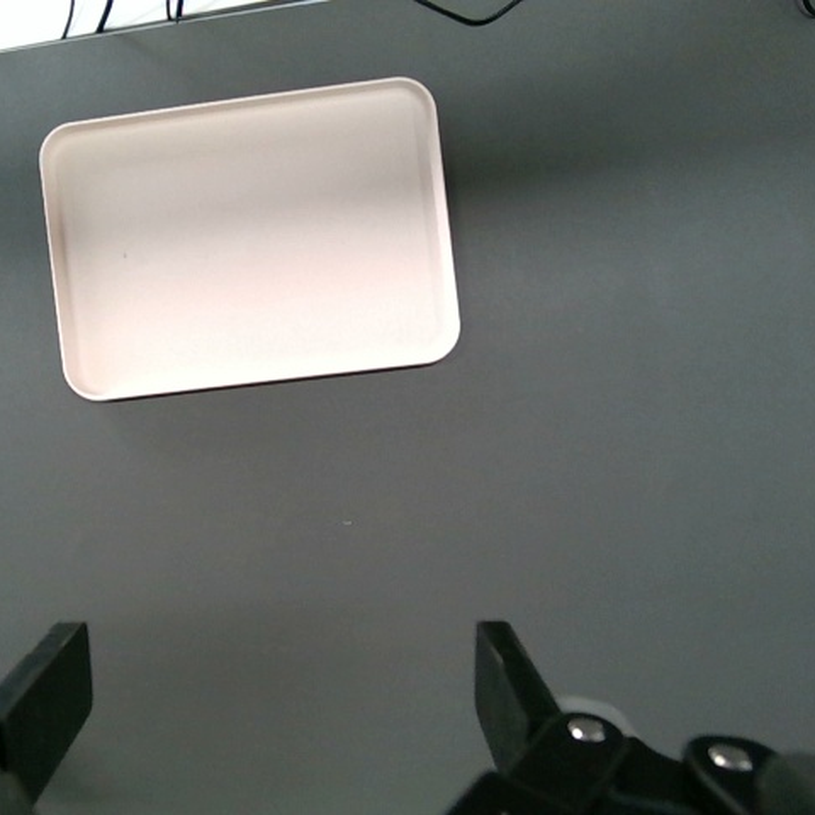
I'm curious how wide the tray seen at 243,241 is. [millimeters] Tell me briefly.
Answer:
Measured across, the tray seen at 243,241 comes to 268 mm.
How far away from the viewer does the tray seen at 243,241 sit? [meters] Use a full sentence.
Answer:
The range from the camera to the tray seen at 243,241 is 0.62 m.
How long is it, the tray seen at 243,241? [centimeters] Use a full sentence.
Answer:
Based on the photo, the length of the tray seen at 243,241 is estimated at 38 cm.
